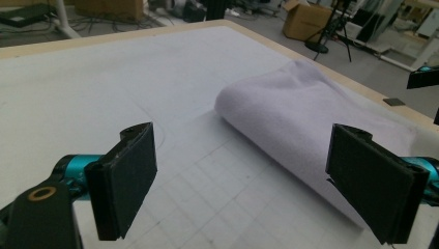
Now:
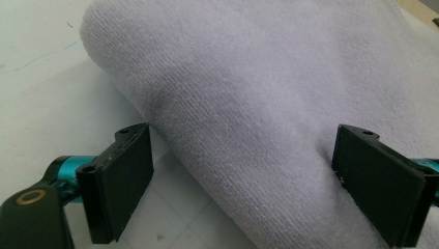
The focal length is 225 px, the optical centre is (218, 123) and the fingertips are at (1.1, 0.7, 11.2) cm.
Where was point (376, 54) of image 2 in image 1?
[334, 107]
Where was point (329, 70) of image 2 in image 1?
[315, 110]
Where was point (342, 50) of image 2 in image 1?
[320, 104]
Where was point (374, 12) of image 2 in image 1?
[332, 93]
